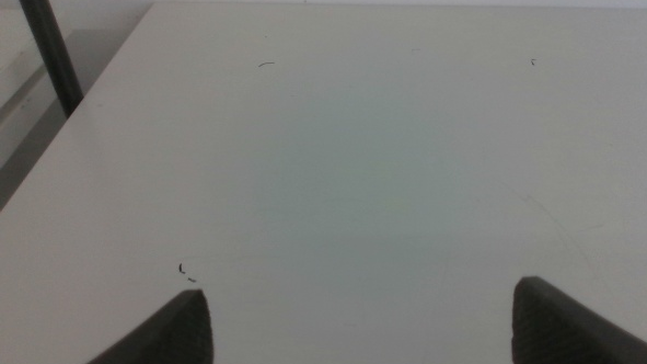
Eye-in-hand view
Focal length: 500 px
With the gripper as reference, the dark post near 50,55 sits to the left.
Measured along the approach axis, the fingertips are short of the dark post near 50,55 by 11.0 inches.
